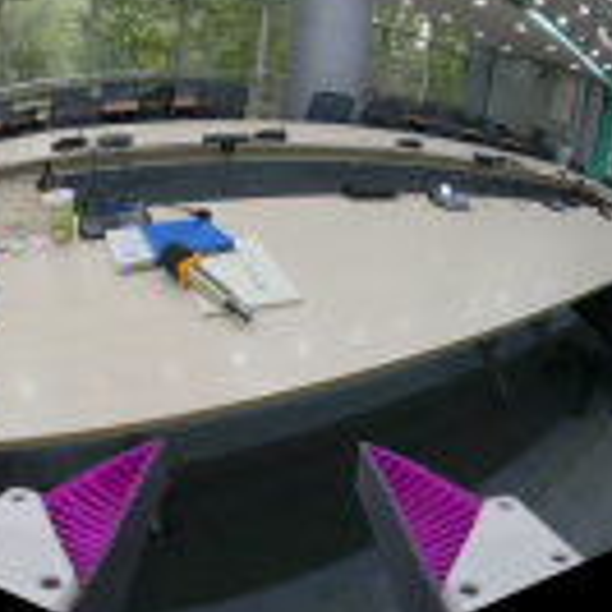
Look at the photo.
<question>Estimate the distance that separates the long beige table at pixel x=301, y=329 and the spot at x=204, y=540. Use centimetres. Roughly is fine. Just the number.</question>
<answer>82</answer>
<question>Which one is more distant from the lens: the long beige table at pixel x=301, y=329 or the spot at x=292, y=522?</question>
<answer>spot at x=292, y=522</answer>
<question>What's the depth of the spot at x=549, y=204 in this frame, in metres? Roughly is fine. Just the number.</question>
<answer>2.19</answer>
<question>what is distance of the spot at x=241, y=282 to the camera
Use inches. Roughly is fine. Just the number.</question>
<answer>34</answer>
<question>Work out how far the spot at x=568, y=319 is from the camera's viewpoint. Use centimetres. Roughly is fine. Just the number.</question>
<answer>251</answer>
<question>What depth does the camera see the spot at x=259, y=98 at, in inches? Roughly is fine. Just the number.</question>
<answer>229</answer>
